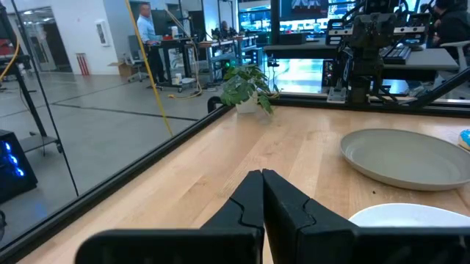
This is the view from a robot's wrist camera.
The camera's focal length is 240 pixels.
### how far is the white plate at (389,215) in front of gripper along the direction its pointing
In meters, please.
about 0.141 m

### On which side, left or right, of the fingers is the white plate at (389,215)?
right

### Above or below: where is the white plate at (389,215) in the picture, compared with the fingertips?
below

